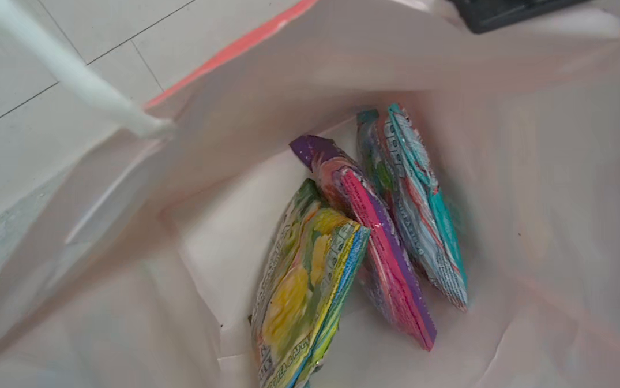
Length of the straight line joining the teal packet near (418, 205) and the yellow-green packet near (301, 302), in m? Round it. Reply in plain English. It's about 0.11 metres.
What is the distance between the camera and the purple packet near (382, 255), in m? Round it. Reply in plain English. Somewhere near 0.26 metres.
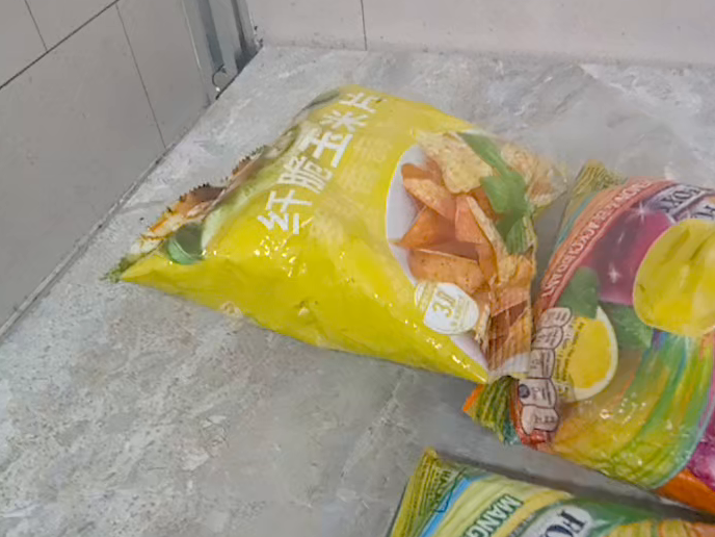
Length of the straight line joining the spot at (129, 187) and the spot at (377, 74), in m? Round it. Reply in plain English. It's about 0.16 metres.
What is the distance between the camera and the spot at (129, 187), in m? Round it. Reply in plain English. Somewhere near 0.42 metres.
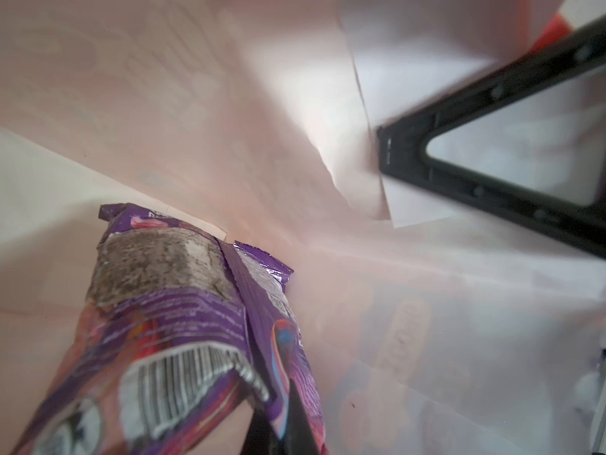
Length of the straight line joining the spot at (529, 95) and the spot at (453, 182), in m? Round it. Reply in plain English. It's about 0.03 metres.
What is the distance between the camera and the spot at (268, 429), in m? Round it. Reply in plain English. Somewhere near 0.06 metres.
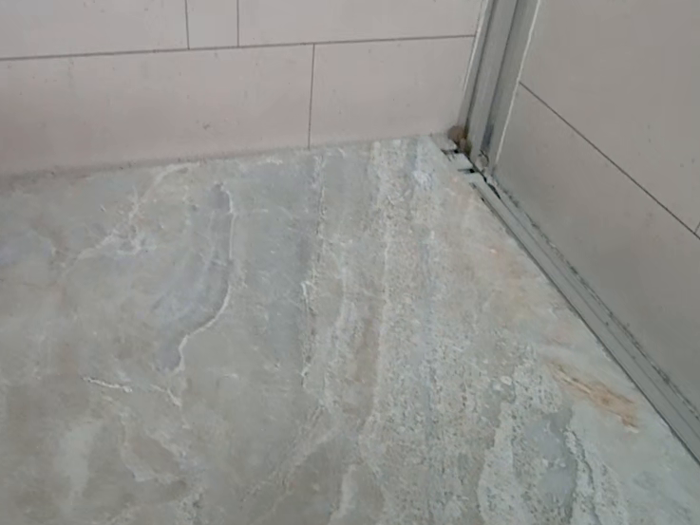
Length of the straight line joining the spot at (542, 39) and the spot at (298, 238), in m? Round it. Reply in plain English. It's about 0.23 metres.
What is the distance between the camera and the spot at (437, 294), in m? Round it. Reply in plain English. Somewhere near 0.41 metres.
